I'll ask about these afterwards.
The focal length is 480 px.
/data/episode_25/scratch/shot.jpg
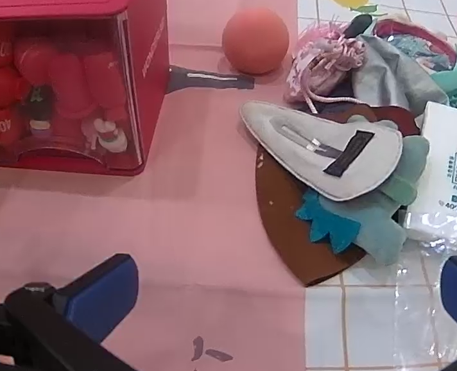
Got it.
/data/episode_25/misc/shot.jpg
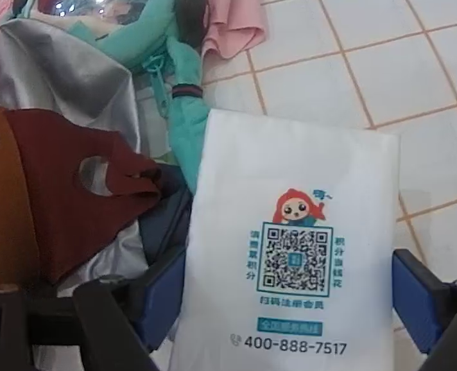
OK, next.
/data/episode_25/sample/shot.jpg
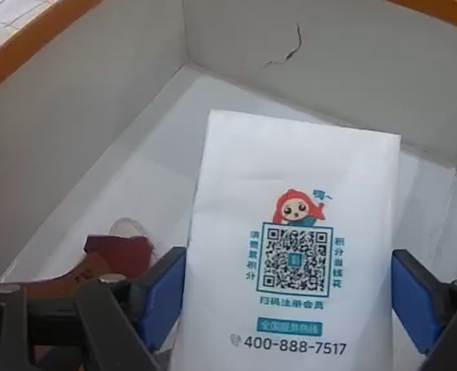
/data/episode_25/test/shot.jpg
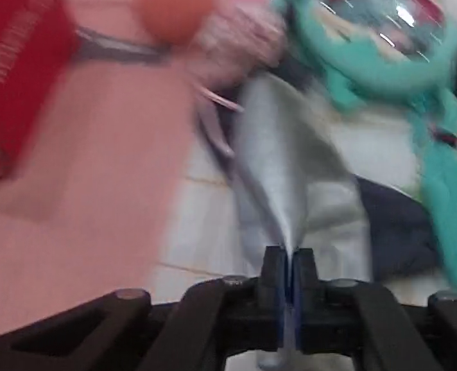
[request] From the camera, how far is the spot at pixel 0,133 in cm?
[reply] 25.1
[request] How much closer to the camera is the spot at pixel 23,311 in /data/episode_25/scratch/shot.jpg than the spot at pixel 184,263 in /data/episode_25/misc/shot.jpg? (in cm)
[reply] 5.2
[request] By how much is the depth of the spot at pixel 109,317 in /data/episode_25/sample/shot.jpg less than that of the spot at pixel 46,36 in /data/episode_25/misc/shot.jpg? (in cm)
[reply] 14.4
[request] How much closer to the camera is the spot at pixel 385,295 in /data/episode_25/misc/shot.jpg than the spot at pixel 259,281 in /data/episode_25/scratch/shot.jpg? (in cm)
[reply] 12.8
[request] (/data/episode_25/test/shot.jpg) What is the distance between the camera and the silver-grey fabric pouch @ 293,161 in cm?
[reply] 14.3
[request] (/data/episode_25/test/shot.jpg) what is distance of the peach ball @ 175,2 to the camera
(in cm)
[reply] 27.4
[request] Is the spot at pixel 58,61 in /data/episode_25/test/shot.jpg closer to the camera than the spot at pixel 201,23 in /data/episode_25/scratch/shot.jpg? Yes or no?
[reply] Yes.
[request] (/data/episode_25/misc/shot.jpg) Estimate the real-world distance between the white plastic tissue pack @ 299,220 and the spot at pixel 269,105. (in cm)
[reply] 11.5
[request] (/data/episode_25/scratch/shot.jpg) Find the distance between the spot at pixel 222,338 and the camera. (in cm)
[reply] 23.7
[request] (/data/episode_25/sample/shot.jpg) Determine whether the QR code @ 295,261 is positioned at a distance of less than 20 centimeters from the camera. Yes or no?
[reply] Yes.
